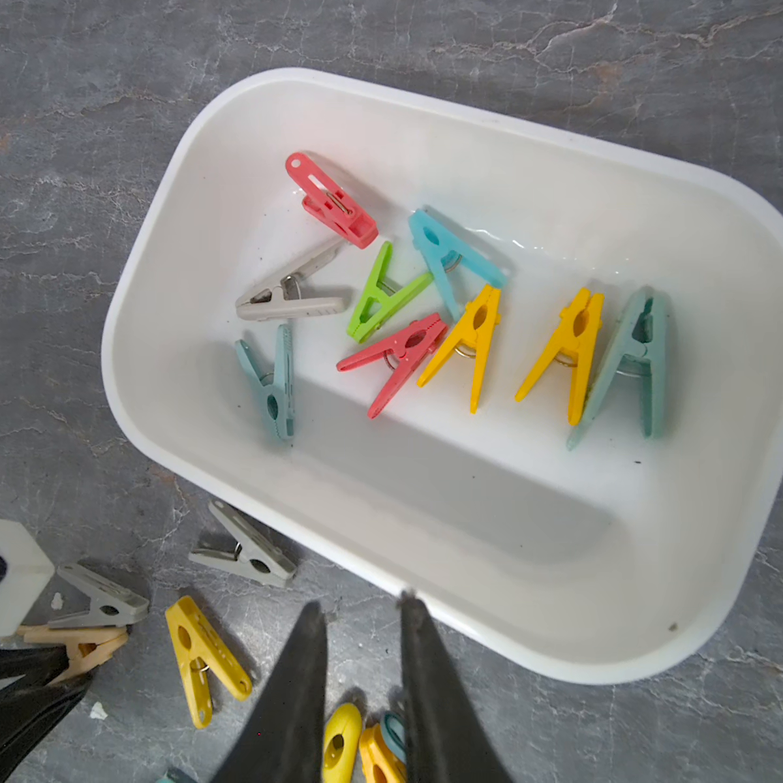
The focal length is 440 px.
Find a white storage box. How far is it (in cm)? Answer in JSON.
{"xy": [151, 271], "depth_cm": 19.4}
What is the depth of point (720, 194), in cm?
14.5
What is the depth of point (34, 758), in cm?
24.3
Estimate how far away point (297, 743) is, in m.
0.076
